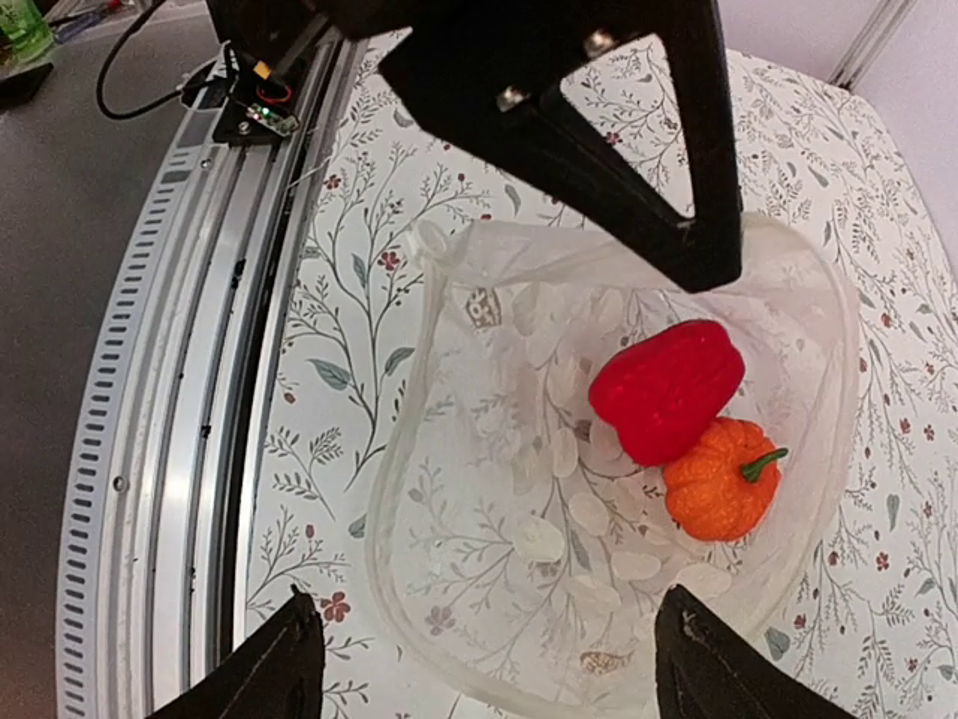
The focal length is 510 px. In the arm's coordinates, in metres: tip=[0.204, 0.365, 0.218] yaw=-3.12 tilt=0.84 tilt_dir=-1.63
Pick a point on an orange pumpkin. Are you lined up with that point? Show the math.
Orange pumpkin: at (720, 487)
Where the gripper would land if lowered straight down: (456, 578)
Gap right in the picture ≈ 0.151 m
Gap up in the picture ≈ 0.043 m
Picture right, in the arm's axes = (cos(yaw), sin(yaw)) = (cos(-3.12), sin(-3.12)) = (-1.000, -0.022)
Picture up, in the arm's axes = (-sin(yaw), cos(yaw)) = (0.022, -1.000)
Move = gap right * picture right + gap up * picture up = 0.151 * (-1.000, -0.022) + 0.043 * (0.022, -1.000) = (-0.150, -0.046) m
New position = tip + move = (0.204, 0.365) + (-0.150, -0.046) = (0.054, 0.319) m
Length of the move = sqrt((-0.150)^2 + (-0.046)^2) = 0.157 m
Lined up (within 0.02 m)? 0.157 >= 0.02, so no
